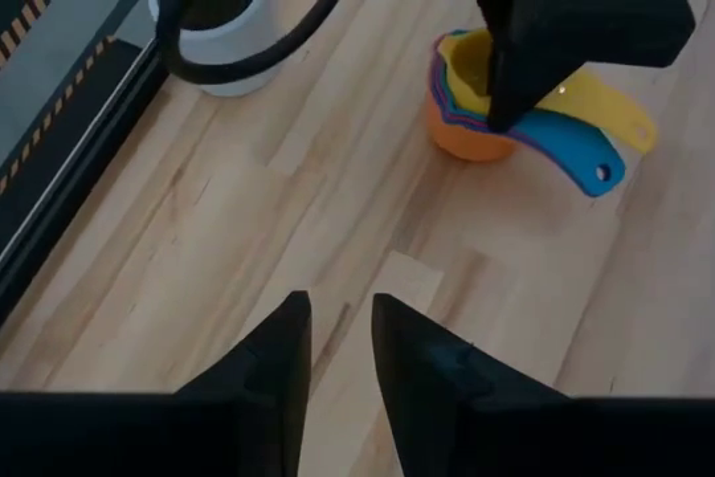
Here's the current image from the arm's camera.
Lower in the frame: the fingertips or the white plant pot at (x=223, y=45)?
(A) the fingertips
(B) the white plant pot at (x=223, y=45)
A
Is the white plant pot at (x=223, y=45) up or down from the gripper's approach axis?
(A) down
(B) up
B
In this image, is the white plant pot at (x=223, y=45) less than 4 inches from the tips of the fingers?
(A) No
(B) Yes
A
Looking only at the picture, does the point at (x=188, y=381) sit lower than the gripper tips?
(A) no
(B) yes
B
